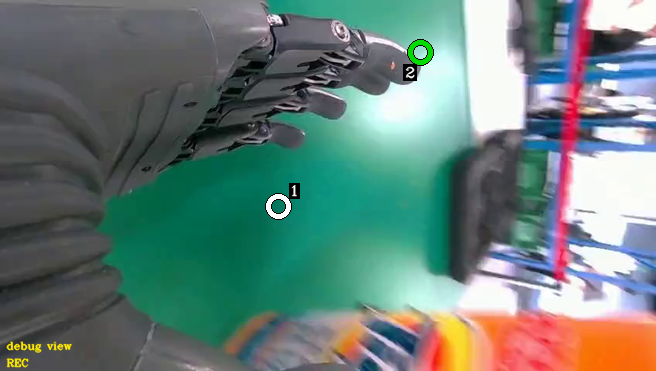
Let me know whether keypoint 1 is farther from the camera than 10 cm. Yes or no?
Yes
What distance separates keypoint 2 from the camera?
35.8 cm
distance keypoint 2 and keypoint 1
24.0 cm
